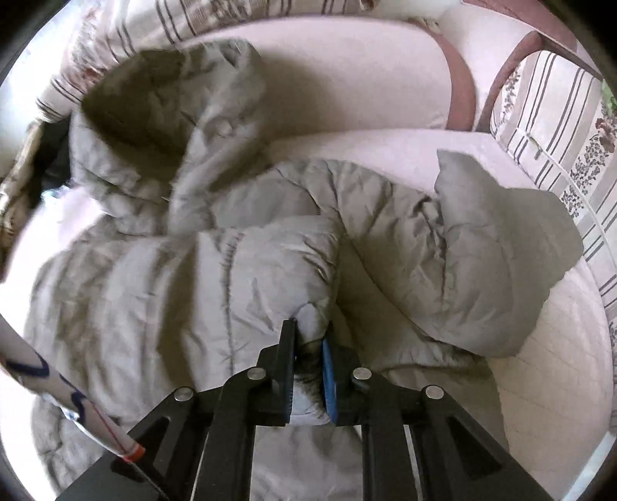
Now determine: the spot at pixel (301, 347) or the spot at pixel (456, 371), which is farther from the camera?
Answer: the spot at pixel (456, 371)
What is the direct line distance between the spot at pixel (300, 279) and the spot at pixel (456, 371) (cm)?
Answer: 13 centimeters
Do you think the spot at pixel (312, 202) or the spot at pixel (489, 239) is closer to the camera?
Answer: the spot at pixel (489, 239)
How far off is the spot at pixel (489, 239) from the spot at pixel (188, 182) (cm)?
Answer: 28 centimeters
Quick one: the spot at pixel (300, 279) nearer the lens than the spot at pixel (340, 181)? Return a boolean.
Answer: true
